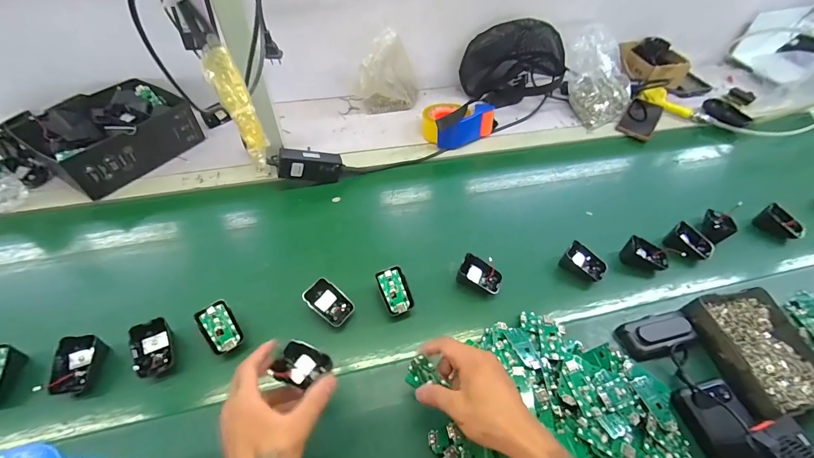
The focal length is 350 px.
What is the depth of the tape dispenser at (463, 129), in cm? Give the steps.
Endpoints: (422, 124), (494, 122)
Actual span ≈ 16.2 cm
Span in pixels = √((494 − 422)² + (124 − 122)²) = 72 px
Distance = focal length × actual span / span in pixels = 350 × 16.2 / 72 = 78.8 cm
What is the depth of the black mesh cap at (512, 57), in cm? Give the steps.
Endpoints: (459, 68), (566, 68)
Actual span ≈ 26.4 cm
Span in pixels = 566 − 459 = 107 px
Distance = focal length × actual span / span in pixels = 350 × 26.4 / 107 = 86.4 cm
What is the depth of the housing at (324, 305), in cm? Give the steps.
Endpoints: (309, 287), (347, 319)
Actual span ≈ 7.3 cm
Span in pixels = √((347 − 309)² + (319 − 287)²) = 50 px
Distance = focal length × actual span / span in pixels = 350 × 7.3 / 50 = 51.1 cm
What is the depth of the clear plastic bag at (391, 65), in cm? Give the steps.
Endpoints: (387, 28), (387, 112)
Actual span ≈ 19.4 cm
Span in pixels = 112 − 28 = 84 px
Distance = focal length × actual span / span in pixels = 350 × 19.4 / 84 = 80.8 cm
